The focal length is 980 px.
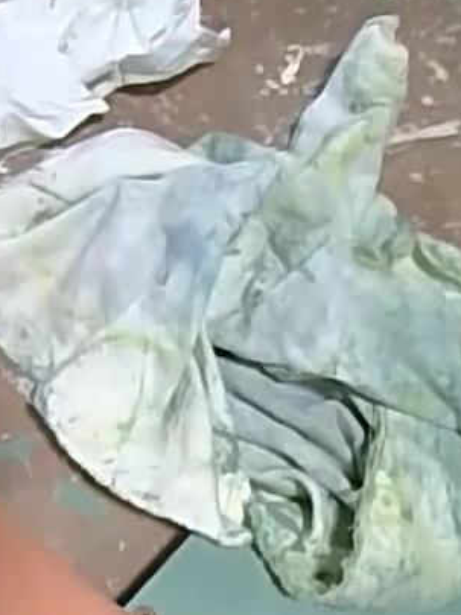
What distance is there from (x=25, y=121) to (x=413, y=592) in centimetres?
23.2

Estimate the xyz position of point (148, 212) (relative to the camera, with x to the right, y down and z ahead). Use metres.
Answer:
(-0.031, -0.035, 0.361)

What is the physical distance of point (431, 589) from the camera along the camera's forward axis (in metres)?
0.319

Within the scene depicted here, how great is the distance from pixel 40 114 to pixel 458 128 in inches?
6.79

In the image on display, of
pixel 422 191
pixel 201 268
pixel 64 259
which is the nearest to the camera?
pixel 201 268

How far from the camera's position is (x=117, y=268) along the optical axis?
357 millimetres

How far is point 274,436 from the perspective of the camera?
340mm

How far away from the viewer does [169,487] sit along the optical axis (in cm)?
31.5

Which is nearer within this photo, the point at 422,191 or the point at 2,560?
the point at 2,560

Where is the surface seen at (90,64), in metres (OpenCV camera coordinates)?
(-0.056, -0.096, 0.394)

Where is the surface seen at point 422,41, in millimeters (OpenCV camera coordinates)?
(80, -112, 442)

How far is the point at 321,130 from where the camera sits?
40.0cm

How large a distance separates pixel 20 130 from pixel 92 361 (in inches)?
4.52

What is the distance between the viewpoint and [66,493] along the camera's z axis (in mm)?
351

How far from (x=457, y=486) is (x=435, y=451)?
0.53 inches

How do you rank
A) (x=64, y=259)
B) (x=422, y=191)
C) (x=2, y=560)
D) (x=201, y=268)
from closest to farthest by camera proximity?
(x=2, y=560) → (x=201, y=268) → (x=64, y=259) → (x=422, y=191)

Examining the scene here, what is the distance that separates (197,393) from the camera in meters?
0.337

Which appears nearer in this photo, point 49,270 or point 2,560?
point 2,560

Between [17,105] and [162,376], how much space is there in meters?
0.133

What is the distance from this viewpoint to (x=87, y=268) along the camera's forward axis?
0.364 meters

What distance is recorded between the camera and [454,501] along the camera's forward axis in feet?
1.078

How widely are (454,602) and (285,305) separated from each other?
11.2 centimetres
